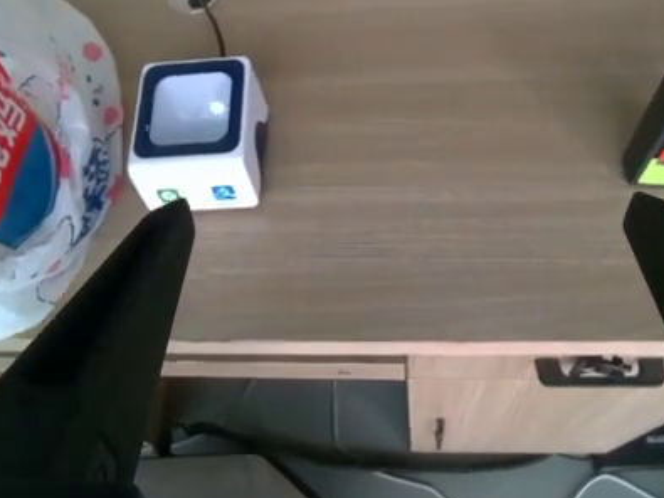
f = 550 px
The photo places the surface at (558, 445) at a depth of 0.817 m.
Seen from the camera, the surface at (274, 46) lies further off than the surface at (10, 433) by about 0.481 m.
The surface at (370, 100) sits 0.499 m from the camera.
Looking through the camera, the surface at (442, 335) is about 0.382 m away.
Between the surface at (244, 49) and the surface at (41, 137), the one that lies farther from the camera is the surface at (244, 49).
